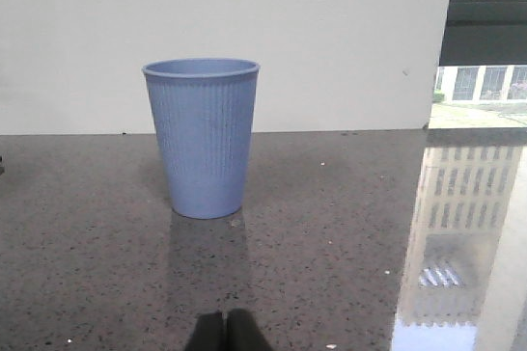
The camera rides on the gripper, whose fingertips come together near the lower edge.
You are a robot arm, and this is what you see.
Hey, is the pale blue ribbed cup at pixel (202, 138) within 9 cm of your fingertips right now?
No.
